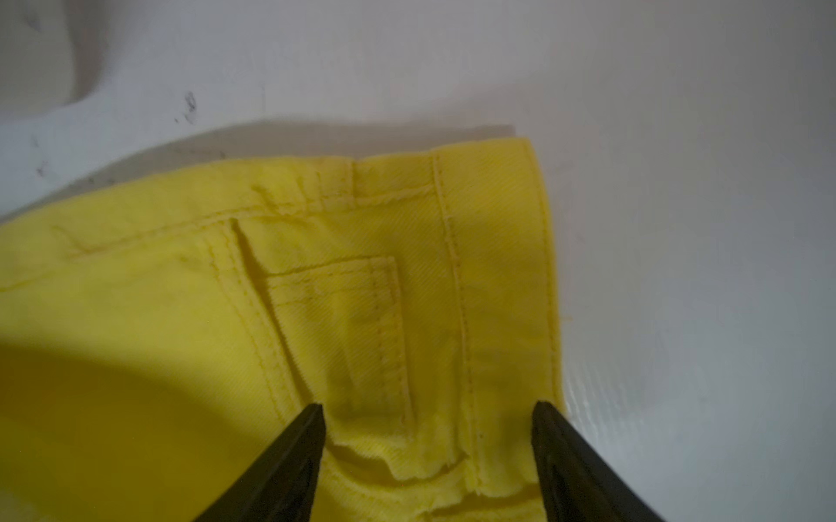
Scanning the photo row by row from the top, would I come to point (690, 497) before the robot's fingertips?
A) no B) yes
A) no
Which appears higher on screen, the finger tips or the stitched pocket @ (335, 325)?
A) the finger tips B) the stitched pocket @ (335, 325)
B) the stitched pocket @ (335, 325)
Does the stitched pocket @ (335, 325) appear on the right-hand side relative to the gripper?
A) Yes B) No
B) No
